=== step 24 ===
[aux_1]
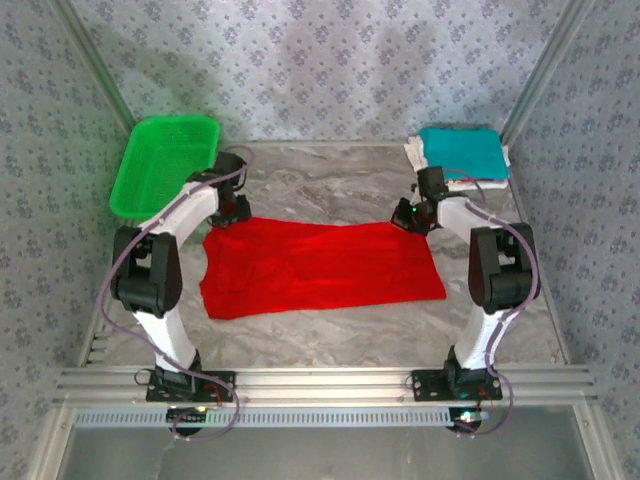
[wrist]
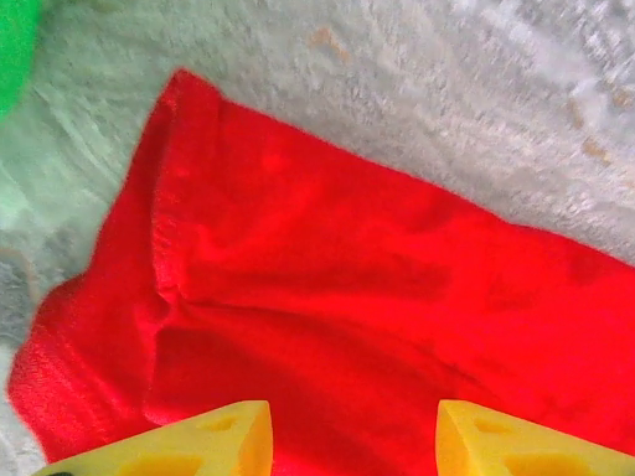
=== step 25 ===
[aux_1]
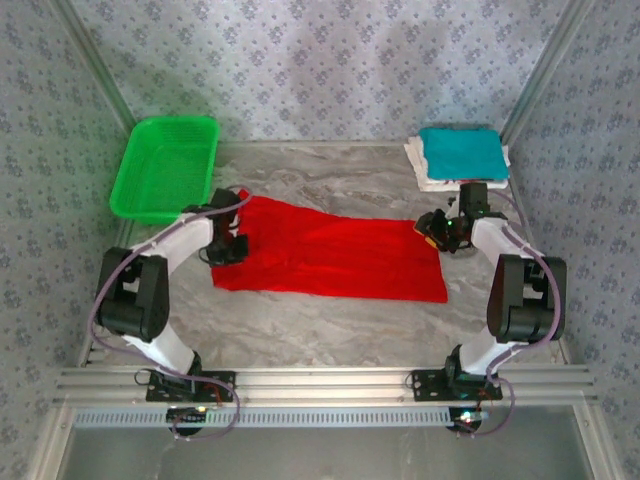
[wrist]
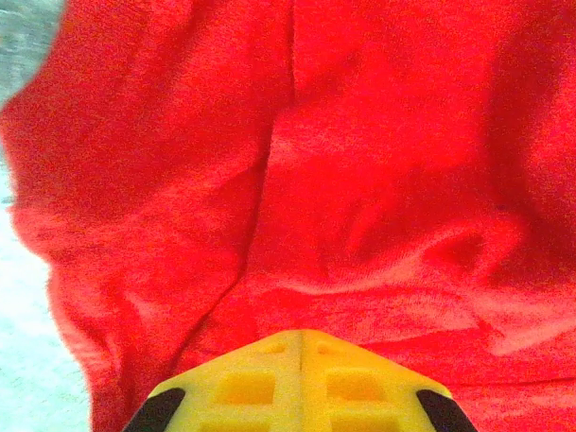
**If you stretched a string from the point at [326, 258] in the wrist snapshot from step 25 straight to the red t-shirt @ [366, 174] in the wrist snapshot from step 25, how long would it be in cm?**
approximately 2.9 cm

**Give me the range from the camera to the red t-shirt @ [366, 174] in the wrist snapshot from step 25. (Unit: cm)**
approximately 11.4 cm

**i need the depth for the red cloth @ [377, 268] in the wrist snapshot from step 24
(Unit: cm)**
approximately 16.0 cm

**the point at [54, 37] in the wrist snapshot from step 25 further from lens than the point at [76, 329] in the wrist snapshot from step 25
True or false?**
false

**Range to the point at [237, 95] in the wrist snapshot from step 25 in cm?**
approximately 10.3 cm

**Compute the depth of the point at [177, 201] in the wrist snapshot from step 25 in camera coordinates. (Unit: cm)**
approximately 10.9 cm

